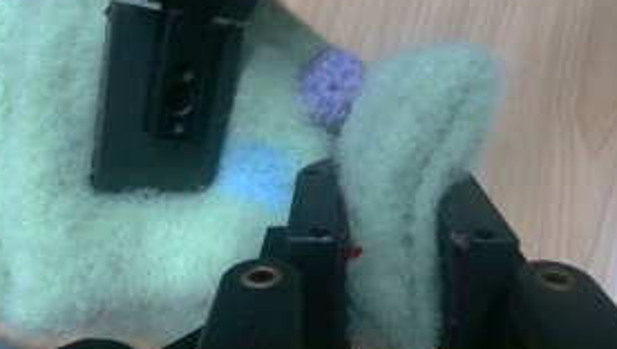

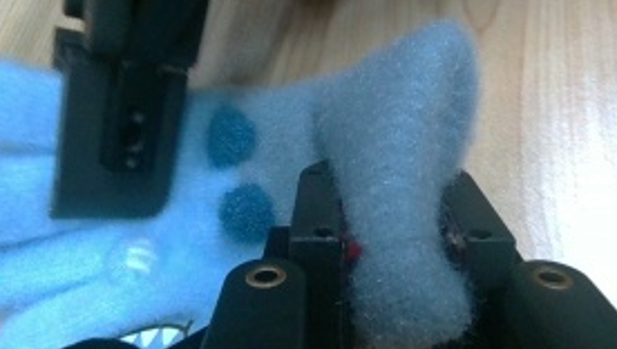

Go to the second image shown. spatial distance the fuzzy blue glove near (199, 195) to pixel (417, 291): 2 inches
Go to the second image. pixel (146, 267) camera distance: 4 inches
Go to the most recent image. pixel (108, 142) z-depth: 4 inches
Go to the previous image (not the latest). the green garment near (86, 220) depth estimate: 4 inches
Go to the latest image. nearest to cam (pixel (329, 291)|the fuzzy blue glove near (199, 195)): pixel (329, 291)
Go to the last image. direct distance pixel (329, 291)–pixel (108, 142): 2 inches
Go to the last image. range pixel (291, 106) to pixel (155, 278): 2 inches
